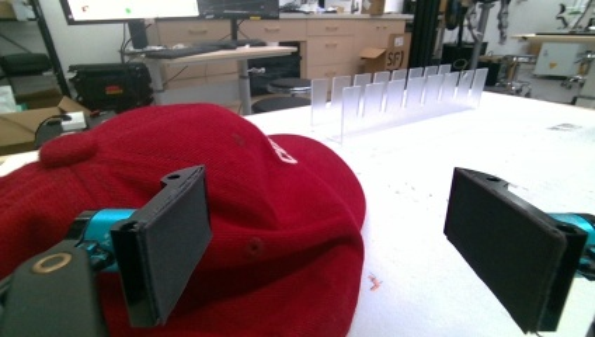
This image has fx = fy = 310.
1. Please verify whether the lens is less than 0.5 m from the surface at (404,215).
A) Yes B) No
A)
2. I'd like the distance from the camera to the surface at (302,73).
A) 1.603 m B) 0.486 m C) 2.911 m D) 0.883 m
C)
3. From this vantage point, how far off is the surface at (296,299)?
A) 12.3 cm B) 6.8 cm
A)
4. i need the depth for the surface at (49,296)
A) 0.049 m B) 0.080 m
A)
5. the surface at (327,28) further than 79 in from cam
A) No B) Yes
B)
